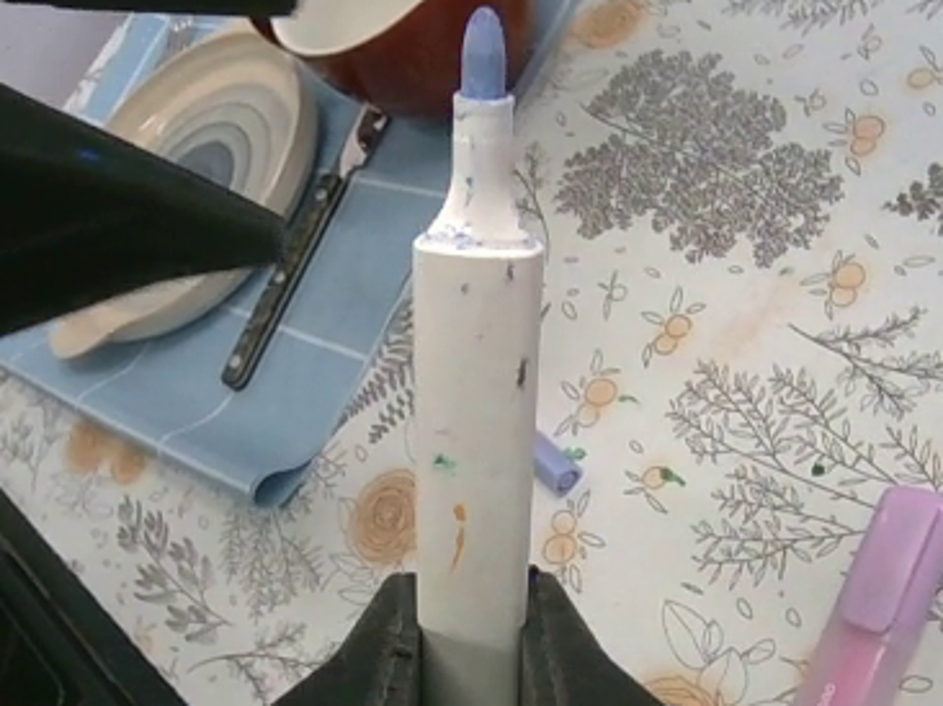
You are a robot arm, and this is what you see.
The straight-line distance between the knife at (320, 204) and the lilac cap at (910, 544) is 33 cm.
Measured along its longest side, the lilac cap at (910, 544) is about 4 cm.
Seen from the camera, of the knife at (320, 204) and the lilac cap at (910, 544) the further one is the knife.
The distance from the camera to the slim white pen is 10 cm.
